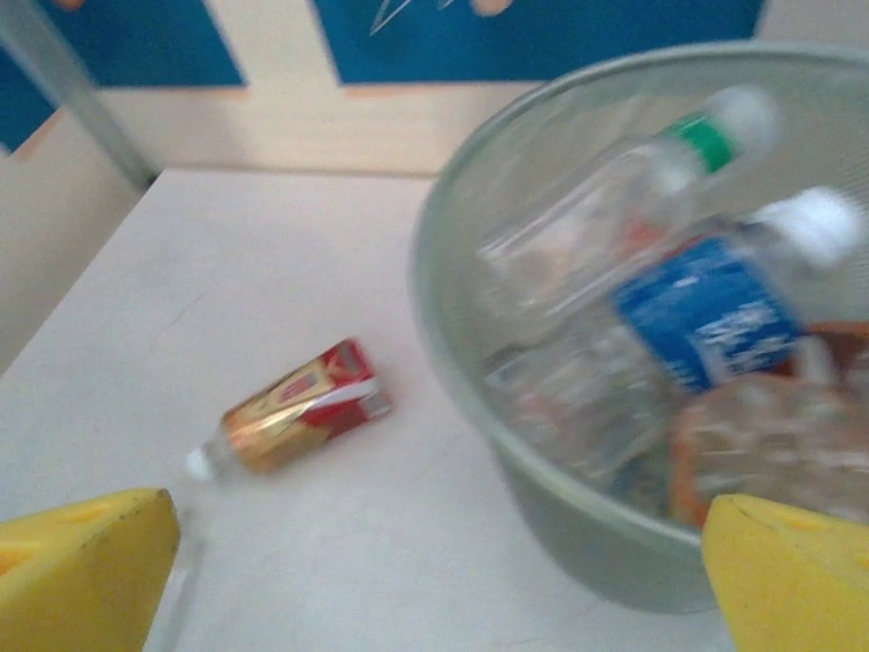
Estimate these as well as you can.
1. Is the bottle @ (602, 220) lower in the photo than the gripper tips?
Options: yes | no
no
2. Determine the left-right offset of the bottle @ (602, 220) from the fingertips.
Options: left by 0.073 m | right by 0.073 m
right by 0.073 m
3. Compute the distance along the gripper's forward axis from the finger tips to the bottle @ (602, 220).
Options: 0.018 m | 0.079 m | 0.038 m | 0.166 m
0.166 m
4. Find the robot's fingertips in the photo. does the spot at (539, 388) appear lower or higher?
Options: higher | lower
higher
